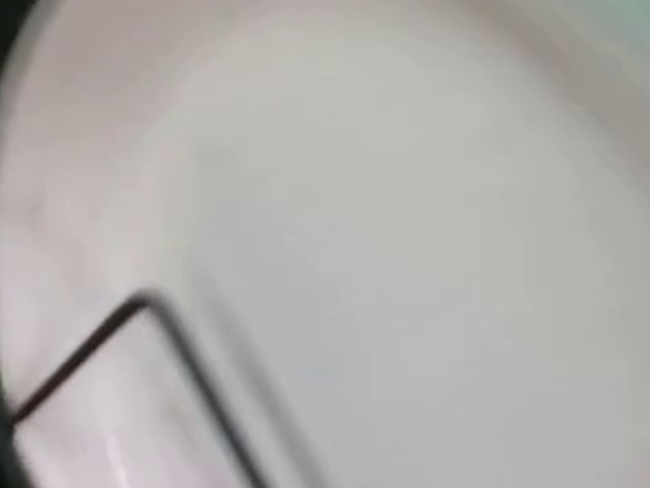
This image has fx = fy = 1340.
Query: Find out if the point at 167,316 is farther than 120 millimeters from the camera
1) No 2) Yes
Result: 2)
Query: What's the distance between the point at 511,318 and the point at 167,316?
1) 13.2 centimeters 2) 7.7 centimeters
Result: 2)
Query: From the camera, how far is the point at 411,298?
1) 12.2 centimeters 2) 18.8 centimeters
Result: 2)
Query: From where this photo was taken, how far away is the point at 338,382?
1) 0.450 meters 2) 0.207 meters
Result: 2)
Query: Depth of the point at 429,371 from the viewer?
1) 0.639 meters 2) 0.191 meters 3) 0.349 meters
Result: 2)
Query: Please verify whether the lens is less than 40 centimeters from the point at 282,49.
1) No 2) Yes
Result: 2)
